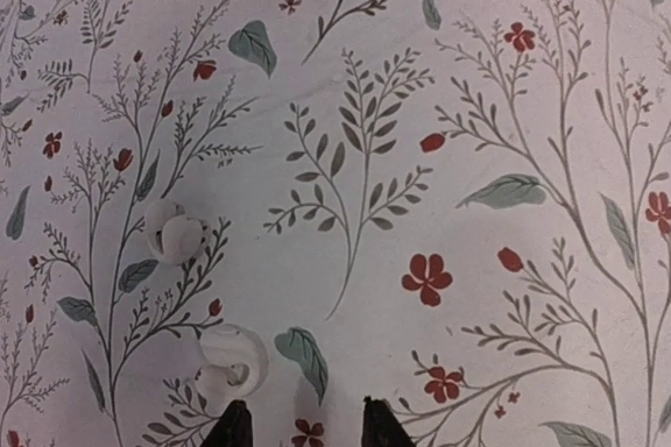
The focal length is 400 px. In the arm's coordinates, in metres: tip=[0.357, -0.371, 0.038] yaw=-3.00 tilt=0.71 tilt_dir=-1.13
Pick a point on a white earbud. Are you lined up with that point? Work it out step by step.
White earbud: at (176, 235)
Going straight down, the gripper lands at: (332, 390)
Offset right in the picture ~ -0.056 m
Offset up in the picture ~ 0.054 m
Picture right, in the arm's axes = (cos(yaw), sin(yaw)) = (cos(-3.00), sin(-3.00)) = (-0.990, -0.141)
Picture up, in the arm's axes = (-sin(yaw), cos(yaw)) = (0.141, -0.990)
Move = offset right * picture right + offset up * picture up = -0.056 * (-0.990, -0.141) + 0.054 * (0.141, -0.990) = (0.063, -0.046) m
New position = tip + move = (0.357, -0.371) + (0.063, -0.046) = (0.420, -0.417) m
Length of the move = sqrt(0.063**2 + (-0.046)**2) = 0.078 m
Lined up (within 0.02 m)? 0.078 >= 0.02, so no
